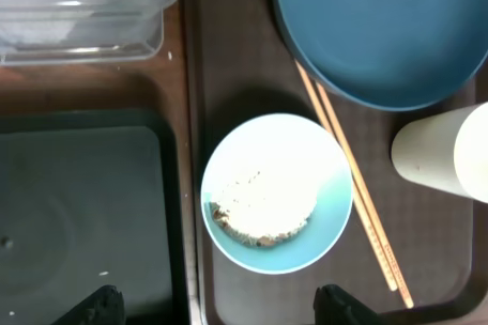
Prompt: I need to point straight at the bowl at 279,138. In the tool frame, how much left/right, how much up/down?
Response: 51 mm to the right; 20 mm down

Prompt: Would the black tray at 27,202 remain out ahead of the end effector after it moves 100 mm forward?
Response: yes

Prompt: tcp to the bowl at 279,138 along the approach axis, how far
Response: 194 mm

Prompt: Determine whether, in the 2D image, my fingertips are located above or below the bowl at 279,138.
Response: below

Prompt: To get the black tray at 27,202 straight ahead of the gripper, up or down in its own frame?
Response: down

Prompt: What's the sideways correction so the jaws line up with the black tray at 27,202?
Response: 146 mm to the left

